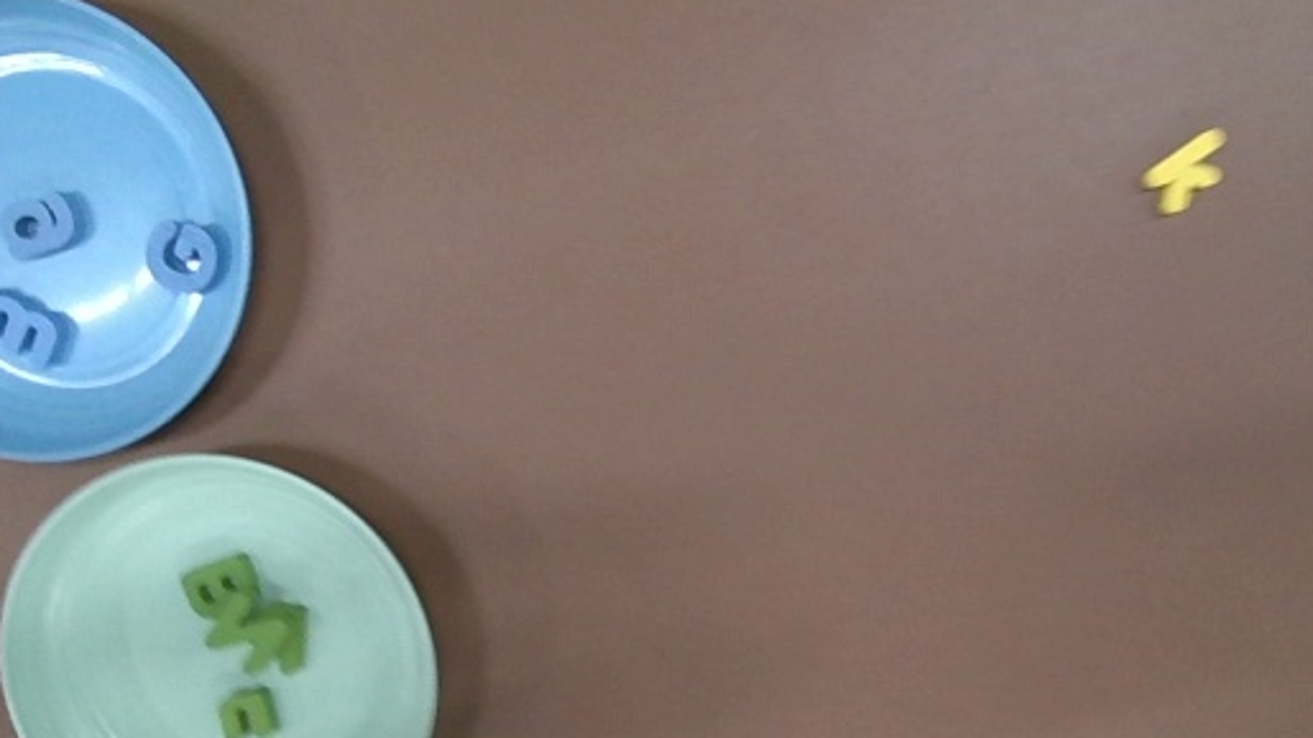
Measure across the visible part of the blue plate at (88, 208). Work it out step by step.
Actual size ≈ 18.8 cm
Edge pixels: (88, 6), (88, 455)
Size in pixels = 455 - 6 = 449 px
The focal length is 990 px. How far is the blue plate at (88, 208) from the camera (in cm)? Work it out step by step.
Depth = focal length * actual size / size in pixels = 990 * 18.8 / 449 = 41.5 cm
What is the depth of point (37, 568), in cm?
43.6
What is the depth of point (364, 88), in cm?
42.7
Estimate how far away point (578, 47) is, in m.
0.423
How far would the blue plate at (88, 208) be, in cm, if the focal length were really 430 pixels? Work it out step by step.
Depth = focal length * actual size / size in pixels = 430 * 18.8 / 449 = 18.0 cm
